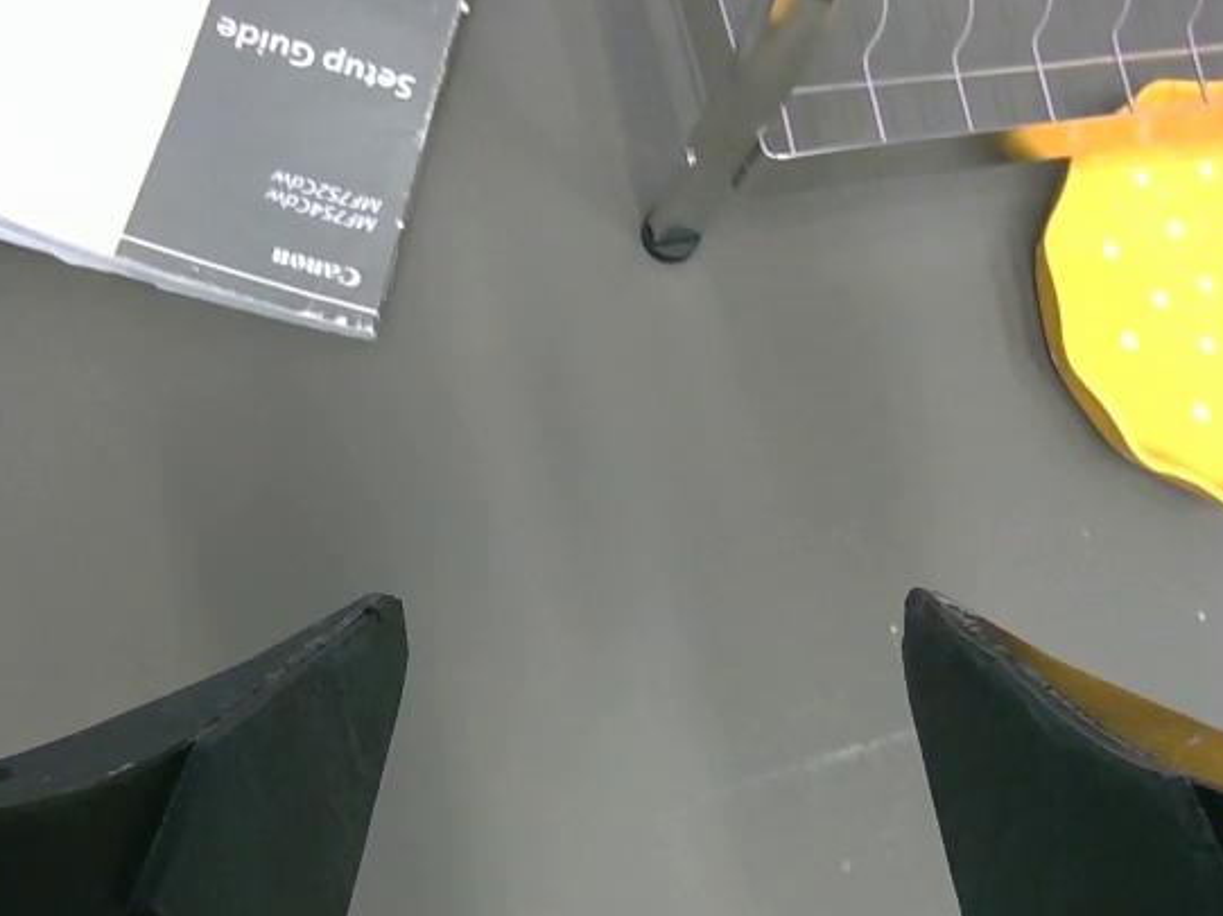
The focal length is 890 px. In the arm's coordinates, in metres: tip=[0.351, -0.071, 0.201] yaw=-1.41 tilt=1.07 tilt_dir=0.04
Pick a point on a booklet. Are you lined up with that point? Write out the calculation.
Booklet: pixel (184, 116)
Spot straight below the gripper: (551, 644)
Error right in the image ≈ -0.136 m
Error up in the image ≈ 0.182 m
Image right, in the arm's axes = (cos(yaw), sin(yaw)) = (cos(-1.41), sin(-1.41)) = (0.160, -0.987)
Image up, in the arm's axes = (-sin(yaw), cos(yaw)) = (0.987, 0.160)
Move = error right × image right + error up × image up = -0.136 × (0.160, -0.987) + 0.182 × (0.987, 0.160) = (0.158, 0.163) m
New position = tip + move = (0.351, -0.071) + (0.158, 0.163) = (0.509, 0.092) m
Distance to move = √(0.158² + 0.163²) = 0.227 m
Lined up (within 0.02 m)? 0.227 ≥ 0.02, so no
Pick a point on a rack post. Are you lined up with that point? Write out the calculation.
Rack post: pixel (747, 105)
Spot straight below the gripper: (551, 644)
Error right in the image ≈ 0.045 m
Error up in the image ≈ 0.154 m
Image right, in the arm's axes = (cos(yaw), sin(yaw)) = (cos(-1.41), sin(-1.41)) = (0.160, -0.987)
Image up, in the arm's axes = (-sin(yaw), cos(yaw)) = (0.987, 0.160)
Move = error right × image right + error up × image up = 0.045 × (0.160, -0.987) + 0.154 × (0.987, 0.160) = (0.159, -0.020) m
New position = tip + move = (0.351, -0.071) + (0.159, -0.020) = (0.510, -0.091) m
Distance to move = √(0.159² + (-0.020)²) = 0.160 m
Lined up (within 0.02 m)? 0.160 ≥ 0.02, so no
